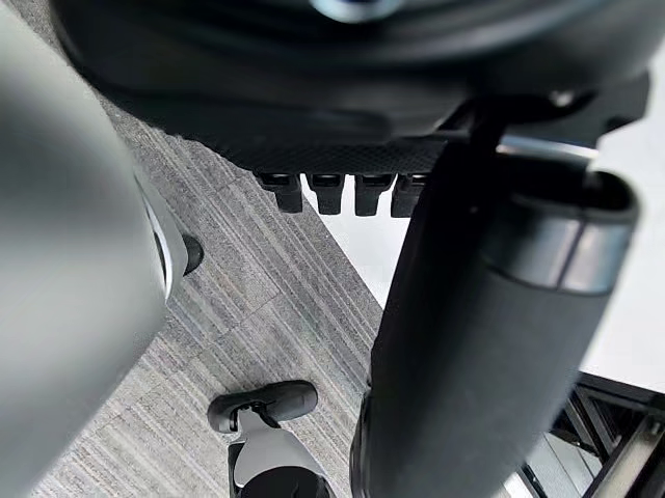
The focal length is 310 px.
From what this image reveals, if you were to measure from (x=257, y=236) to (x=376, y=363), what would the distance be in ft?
1.803

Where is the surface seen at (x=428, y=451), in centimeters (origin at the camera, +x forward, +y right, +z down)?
(4.8, 1.3, 2.9)

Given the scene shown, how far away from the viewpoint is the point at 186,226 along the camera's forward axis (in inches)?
21.11

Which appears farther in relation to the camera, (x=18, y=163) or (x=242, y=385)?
(x=242, y=385)

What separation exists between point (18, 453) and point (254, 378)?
48.8 centimetres

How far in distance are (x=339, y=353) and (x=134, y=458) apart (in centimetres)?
38.4

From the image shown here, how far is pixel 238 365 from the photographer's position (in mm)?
559

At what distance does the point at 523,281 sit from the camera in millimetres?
35

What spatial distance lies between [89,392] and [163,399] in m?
0.481

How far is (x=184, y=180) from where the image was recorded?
0.534 metres

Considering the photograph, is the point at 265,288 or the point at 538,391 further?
the point at 265,288

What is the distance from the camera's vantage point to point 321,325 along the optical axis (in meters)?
0.608

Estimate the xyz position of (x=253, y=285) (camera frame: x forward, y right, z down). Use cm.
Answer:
(56.8, -17.4, 4.1)

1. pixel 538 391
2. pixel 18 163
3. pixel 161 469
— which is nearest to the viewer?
pixel 538 391

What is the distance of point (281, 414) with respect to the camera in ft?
1.847

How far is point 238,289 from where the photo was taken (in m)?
0.560

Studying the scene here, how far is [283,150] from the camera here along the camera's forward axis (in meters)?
0.075

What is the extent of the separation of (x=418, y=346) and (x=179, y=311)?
1.896 feet

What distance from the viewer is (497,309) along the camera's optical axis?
0.037m

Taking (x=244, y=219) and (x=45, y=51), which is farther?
(x=244, y=219)

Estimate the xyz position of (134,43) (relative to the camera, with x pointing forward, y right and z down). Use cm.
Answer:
(3.8, -2.7, -2.8)

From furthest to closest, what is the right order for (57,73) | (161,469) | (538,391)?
(161,469), (57,73), (538,391)

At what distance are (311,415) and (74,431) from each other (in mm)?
516
